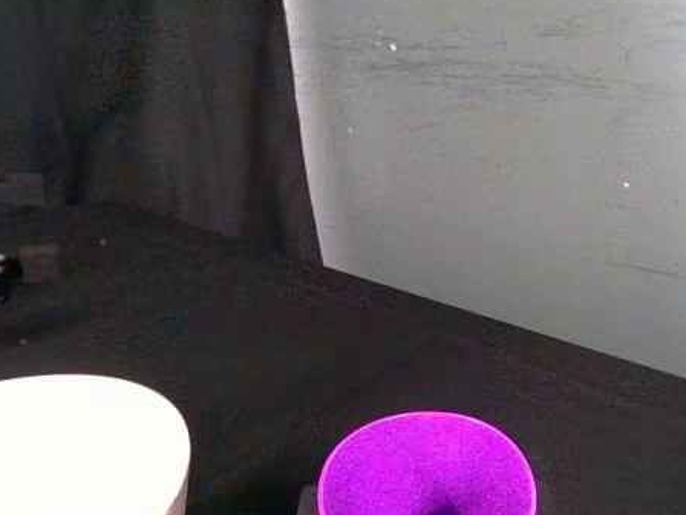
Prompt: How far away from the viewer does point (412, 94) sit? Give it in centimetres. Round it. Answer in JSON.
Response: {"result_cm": 80}

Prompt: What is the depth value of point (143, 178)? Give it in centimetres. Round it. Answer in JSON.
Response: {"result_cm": 88}

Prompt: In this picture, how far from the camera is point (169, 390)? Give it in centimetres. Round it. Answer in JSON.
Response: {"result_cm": 38}

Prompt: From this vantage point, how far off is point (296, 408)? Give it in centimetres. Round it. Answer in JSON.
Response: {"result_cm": 35}

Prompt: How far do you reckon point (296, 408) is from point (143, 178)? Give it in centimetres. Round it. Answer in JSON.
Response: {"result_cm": 63}

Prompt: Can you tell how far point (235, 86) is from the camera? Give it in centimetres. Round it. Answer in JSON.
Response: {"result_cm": 88}

